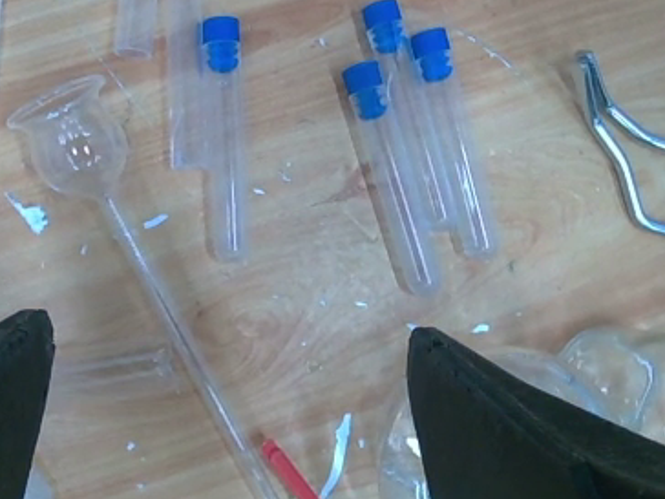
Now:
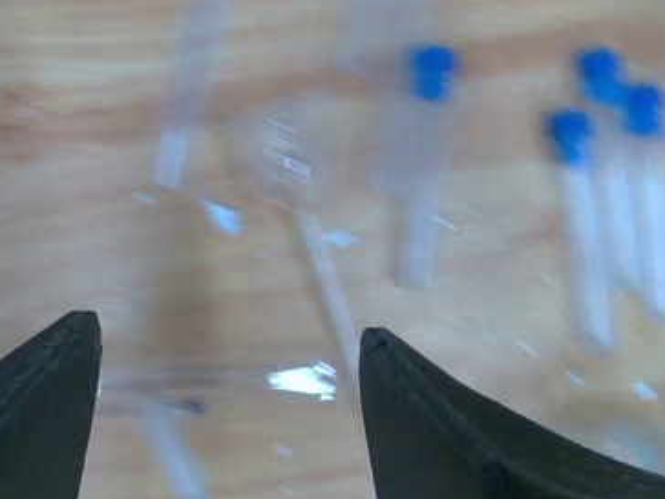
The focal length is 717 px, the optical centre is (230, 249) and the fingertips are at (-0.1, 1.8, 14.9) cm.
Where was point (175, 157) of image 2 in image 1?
out of view
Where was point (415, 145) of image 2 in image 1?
[215, 118]
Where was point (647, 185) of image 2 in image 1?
[447, 125]
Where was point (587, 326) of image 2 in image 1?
[412, 272]
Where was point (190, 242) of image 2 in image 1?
[3, 246]
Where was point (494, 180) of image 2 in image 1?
[299, 142]
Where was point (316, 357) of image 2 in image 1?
[151, 345]
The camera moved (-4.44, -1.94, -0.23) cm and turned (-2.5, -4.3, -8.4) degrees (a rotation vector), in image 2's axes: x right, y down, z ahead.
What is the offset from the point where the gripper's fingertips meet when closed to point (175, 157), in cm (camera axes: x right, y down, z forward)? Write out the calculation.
Match in image 1: out of view, so can't triangulate
Depth by eye ≈ 25.2 cm
Right of the camera = (x − centre x) × depth / focal length = (175 − 230) × 25.2 / 717 = -1.9 cm
Down from the camera = (y − centre y) × depth / focal length = (157 − 249) × 25.2 / 717 = -3.2 cm
Offset = (right, down, depth) − fingertips = (-1.9, -3.2, 25.2) − (-0.1, 1.8, 14.9) = (-1.8, -5.0, 10.3) cm
Would the fingertips close on that exact spot? no
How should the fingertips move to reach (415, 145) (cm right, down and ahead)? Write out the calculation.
Match in image 1: (215, 118)
Lens distortion: small
Without the rotation = (215, 118) rotated by (2.5, 4.3, 8.4) degrees = (291, 88)
Disparity in x = 291 − 415 = -124 px
Pixels from centre = 291 − 230 = 61 px
Depth = (focal length × move right − pixels from centre × move ahead) / disparity = (717 × (-4.44) − 61 × (-0.23)) / (-124) = (-3183.48 − (-14.03)) / (-124) = -3169.45 / (-124) = 25.6 cm
Right of the camera = (x − centre x) × depth / focal length = (415 − 230) × 25.6 / 717 = 6.6 cm
Down from the camera = (y − centre y) × depth / focal length = (145 − 249) × 25.6 / 717 = -3.7 cm
Offset = (right, down, depth) − fingertips = (6.6, -3.7, 25.6) − (-0.1, 1.8, 14.9) = (6.7, -5.5, 10.7) cm
Would the fingertips close on that exact spot? no
